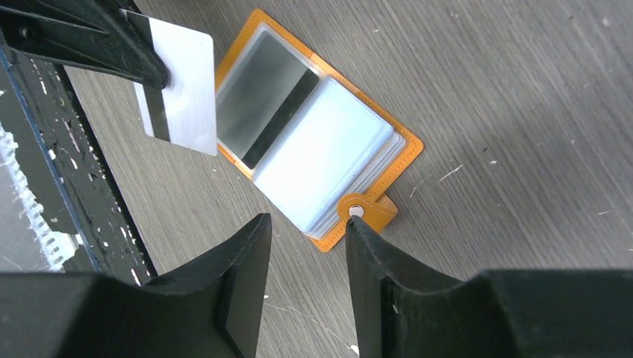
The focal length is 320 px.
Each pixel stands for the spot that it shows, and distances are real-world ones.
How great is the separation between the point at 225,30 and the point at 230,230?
6.32 inches

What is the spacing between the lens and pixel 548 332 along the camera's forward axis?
0.03 metres

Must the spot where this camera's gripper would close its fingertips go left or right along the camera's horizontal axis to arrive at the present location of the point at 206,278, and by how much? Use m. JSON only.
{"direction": "left", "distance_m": 0.022}

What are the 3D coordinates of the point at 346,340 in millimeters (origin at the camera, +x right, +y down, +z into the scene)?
(25, 118, 240)

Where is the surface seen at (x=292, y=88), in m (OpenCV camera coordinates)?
(-0.014, -0.067, 0.228)

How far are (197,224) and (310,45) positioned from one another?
0.17m

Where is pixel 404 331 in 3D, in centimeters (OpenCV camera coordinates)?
(1.6, 2.6, 5.6)

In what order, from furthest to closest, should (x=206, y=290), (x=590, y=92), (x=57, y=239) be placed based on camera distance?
(x=57, y=239), (x=590, y=92), (x=206, y=290)

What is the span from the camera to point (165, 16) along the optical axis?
271 millimetres

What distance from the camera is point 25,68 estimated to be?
13.21 inches

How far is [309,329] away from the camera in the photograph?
0.820ft

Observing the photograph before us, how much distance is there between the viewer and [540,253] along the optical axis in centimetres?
19.2

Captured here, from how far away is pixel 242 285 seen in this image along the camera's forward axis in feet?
0.29

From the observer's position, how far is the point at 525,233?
0.19 metres

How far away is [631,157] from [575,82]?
0.164 ft

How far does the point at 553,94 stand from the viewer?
7.19 inches

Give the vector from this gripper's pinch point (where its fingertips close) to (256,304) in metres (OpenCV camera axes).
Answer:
(-0.016, 0.024, -0.039)

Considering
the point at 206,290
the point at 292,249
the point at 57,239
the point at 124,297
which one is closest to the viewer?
the point at 124,297

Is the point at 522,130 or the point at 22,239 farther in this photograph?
the point at 22,239

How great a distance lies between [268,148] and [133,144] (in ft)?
0.47

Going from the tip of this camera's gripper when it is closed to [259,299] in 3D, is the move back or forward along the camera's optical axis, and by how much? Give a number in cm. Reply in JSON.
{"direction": "back", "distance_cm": 3.4}

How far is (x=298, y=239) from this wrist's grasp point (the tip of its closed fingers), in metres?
0.10

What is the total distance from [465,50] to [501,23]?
0.076ft

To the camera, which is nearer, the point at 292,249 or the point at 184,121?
the point at 184,121

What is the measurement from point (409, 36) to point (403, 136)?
6.5cm

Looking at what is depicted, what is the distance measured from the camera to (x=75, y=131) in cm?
32.3

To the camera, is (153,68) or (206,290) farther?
(153,68)
